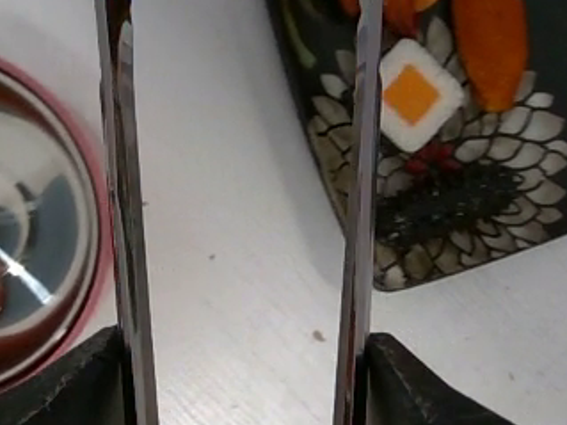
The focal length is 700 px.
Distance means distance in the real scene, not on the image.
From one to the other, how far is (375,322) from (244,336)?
67 mm

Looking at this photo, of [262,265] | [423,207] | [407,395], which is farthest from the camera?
[262,265]

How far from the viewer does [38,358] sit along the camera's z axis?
0.903ft

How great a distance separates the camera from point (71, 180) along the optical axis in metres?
0.33

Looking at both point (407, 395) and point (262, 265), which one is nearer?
point (407, 395)

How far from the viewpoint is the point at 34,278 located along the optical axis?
12.93 inches

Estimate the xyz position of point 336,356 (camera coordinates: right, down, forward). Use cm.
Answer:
(2.7, 7.2, 34.6)

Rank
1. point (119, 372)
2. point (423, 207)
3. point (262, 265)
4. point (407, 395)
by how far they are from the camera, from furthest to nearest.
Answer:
point (262, 265)
point (423, 207)
point (119, 372)
point (407, 395)

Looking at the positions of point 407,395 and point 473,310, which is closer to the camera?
point 407,395

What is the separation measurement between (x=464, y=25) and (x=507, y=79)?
0.105 feet

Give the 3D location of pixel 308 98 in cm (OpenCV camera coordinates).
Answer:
(1.1, -5.1, 32.3)

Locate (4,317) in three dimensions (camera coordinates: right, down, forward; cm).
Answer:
(-13.2, 5.0, 32.4)

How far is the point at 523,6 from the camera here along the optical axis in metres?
0.34

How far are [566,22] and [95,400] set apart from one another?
315 mm

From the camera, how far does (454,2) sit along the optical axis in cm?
33.7

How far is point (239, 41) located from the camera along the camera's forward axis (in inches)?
13.44

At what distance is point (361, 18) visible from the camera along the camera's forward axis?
12.70 inches

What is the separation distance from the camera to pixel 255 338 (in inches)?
13.61

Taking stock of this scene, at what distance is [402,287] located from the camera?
1.068 feet

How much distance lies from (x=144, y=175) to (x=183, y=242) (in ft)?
0.12

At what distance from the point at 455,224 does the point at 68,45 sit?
0.20 meters

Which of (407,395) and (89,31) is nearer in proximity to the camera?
(407,395)

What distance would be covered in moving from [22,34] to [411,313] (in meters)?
0.23
